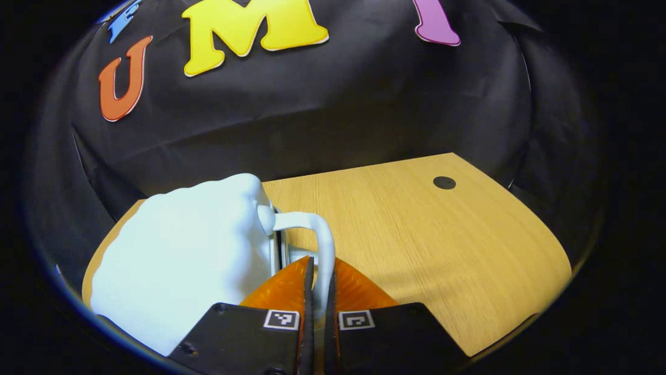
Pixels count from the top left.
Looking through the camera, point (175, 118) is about 13.5 inches away.
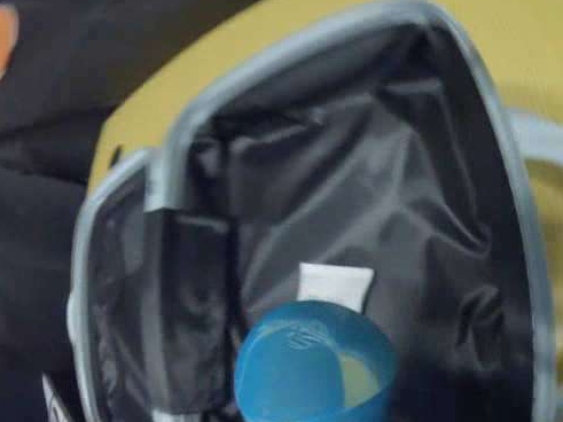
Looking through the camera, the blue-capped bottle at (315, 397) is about 2.5 inches away.
